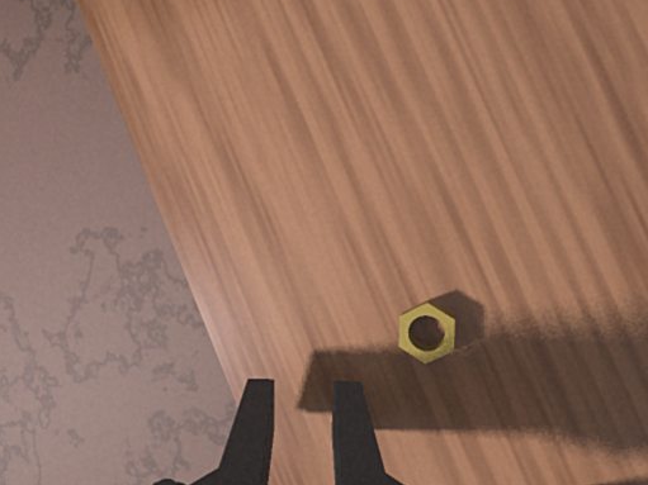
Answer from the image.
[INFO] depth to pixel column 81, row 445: 19.7 cm
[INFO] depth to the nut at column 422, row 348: 15.7 cm
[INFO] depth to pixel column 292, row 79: 17.2 cm
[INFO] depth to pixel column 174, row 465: 18.7 cm
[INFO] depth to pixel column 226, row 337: 18.0 cm
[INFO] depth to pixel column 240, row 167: 17.7 cm
